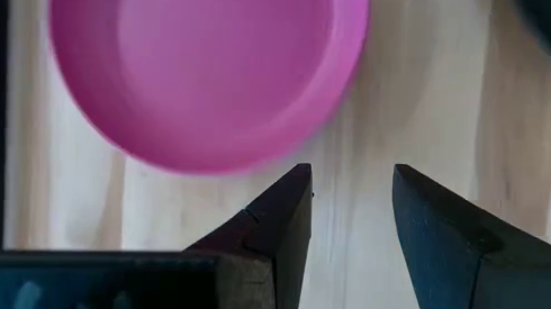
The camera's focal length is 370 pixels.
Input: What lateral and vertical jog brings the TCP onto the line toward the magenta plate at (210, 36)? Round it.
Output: left: 8 centimetres and up: 3 centimetres
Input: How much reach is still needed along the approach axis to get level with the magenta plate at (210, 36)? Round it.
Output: 13 centimetres
